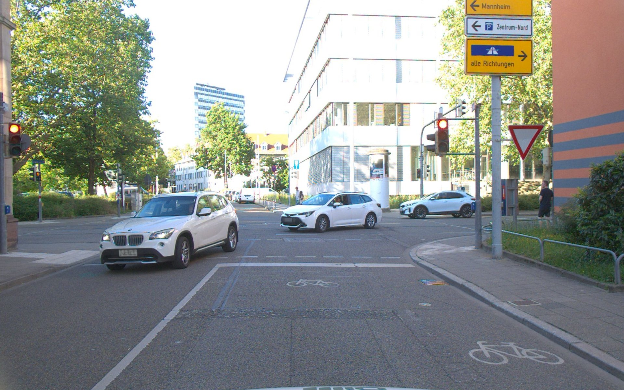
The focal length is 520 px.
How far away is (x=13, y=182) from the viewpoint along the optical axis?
47.7ft

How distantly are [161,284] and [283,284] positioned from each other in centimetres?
216

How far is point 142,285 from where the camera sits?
9058 mm

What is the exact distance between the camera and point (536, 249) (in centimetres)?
1074

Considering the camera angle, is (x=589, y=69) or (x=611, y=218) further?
(x=589, y=69)

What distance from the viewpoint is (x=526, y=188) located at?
43.7 metres

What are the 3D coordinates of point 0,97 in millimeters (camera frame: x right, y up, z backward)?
(-8455, 2397, -14008)

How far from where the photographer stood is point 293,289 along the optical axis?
8.36 m

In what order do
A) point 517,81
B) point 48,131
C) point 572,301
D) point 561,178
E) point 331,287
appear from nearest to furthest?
1. point 572,301
2. point 331,287
3. point 561,178
4. point 48,131
5. point 517,81

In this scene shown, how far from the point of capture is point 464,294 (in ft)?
27.3

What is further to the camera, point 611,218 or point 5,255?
point 5,255

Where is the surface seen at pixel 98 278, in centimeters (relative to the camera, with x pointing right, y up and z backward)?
(-426, -161, -1022)

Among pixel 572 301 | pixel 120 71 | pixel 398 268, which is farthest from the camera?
pixel 120 71

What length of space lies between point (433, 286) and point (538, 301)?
2107 millimetres

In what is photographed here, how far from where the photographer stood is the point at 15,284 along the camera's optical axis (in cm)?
954

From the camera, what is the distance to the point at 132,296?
323 inches

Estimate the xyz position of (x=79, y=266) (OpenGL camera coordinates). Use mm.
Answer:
(-5515, -1655, -12170)

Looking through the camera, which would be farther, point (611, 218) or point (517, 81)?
point (517, 81)

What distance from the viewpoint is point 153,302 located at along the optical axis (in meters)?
7.55

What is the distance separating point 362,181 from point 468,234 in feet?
95.2

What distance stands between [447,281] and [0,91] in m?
12.4

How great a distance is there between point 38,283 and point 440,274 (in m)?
7.66

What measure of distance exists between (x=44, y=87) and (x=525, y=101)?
3317cm
